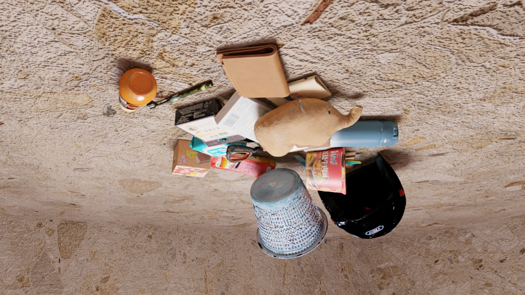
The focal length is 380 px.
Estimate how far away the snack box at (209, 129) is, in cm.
86.1
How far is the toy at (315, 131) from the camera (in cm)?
77.0
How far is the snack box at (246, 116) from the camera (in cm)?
81.4
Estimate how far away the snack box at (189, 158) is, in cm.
107.0
